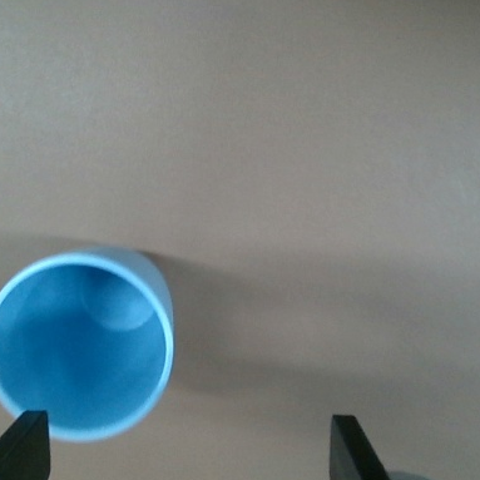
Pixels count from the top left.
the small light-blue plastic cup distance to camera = 28.4 cm
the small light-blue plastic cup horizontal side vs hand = left
